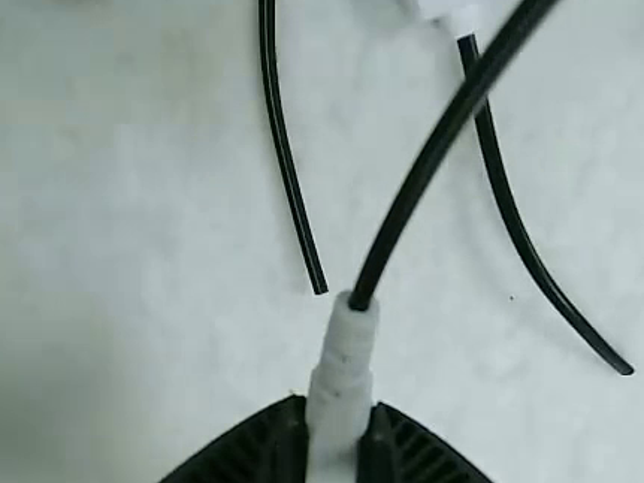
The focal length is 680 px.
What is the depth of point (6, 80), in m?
0.209
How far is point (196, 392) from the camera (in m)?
0.243
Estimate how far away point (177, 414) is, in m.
0.245
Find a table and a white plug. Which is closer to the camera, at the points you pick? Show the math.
Table: at (56, 205), depth ~ 22.2 cm
White plug: at (345, 347), depth ~ 12.1 cm
Depths: 12.1 < 22.2
Closer to the camera: white plug
